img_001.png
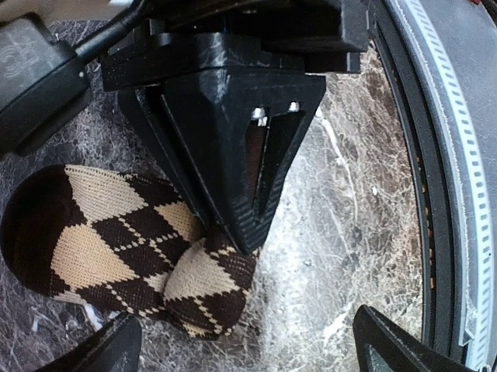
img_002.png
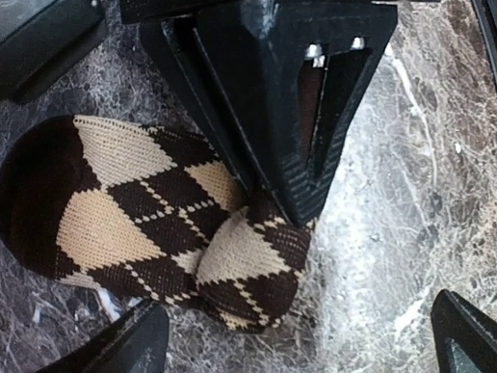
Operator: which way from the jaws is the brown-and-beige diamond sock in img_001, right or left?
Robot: left
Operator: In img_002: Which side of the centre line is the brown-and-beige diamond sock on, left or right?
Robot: left
